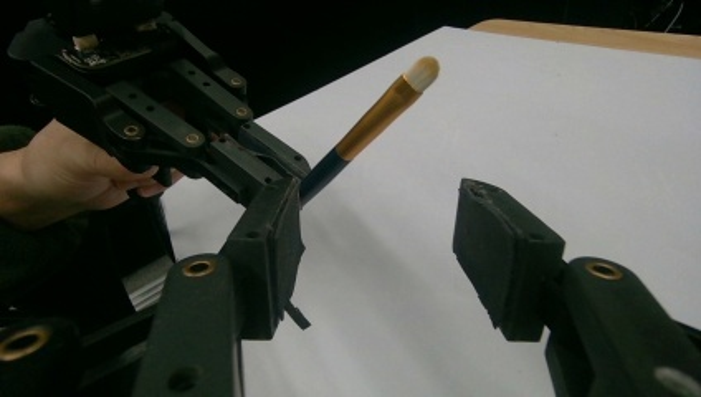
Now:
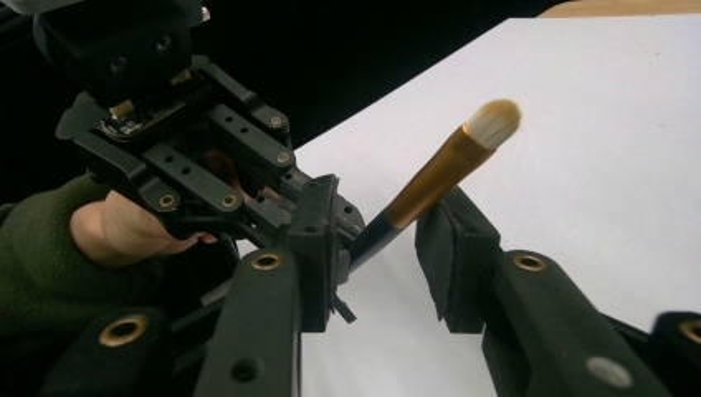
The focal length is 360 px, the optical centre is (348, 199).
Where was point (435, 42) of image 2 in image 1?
[375, 39]
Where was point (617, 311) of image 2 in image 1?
hidden
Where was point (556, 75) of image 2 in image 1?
[480, 82]
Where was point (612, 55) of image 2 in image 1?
[525, 71]
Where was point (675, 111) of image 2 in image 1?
[567, 124]
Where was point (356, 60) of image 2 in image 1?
[297, 46]
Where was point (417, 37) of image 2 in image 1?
[358, 31]
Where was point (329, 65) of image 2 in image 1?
[269, 47]
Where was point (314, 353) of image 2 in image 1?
hidden
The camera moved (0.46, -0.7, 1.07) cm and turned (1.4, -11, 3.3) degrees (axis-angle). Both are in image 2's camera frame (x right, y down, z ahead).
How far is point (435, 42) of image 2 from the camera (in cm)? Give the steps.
Same point in image 1: (375, 39)
Lens distortion: small
With the camera's turn undone = (375, 39) rotated by (-1.4, 11, -3.3) degrees = (436, 41)
Parallax in x = 436 - 435 = 1 px, too small to triangulate
Depth ≈ 120.2 cm
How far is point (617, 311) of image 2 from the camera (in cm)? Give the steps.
Same point in image 1: hidden, so can't triangulate
Depth ≈ 17.6 cm
